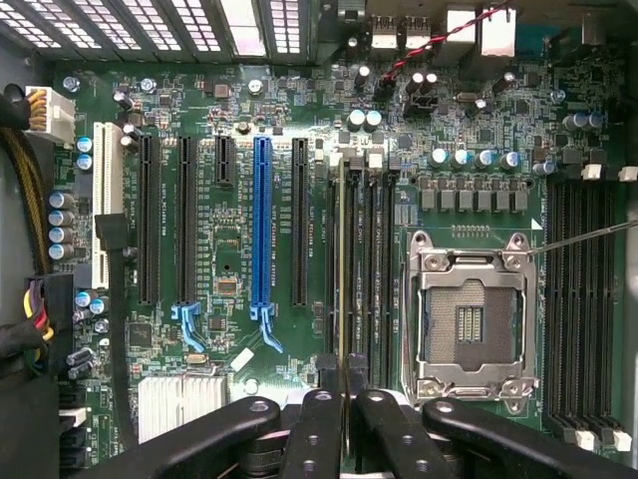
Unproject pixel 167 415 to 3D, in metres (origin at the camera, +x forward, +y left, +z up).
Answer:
(0.204, 0.078, -0.090)

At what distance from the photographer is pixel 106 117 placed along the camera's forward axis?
8.39 inches

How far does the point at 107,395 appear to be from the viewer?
0.703 feet

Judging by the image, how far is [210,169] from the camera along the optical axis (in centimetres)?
21.5

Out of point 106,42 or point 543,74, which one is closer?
point 106,42

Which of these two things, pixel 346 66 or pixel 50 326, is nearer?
pixel 50 326

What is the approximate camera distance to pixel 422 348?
215mm

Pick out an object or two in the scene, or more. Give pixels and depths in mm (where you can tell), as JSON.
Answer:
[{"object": "ram", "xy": [341, 280]}, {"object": "processor socket", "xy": [469, 314], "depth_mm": 217}]

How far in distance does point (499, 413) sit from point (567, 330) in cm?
6.0

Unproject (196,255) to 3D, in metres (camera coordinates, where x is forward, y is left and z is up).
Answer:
(0.215, 0.066, -0.006)

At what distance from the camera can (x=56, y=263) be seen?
0.212 m

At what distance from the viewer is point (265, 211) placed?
0.206 metres

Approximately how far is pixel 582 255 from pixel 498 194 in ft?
0.204

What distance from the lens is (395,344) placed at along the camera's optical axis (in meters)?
0.217

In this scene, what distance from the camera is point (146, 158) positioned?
0.207 m

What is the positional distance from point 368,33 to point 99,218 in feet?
0.551

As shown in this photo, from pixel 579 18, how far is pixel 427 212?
0.406 ft

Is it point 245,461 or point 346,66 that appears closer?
point 245,461
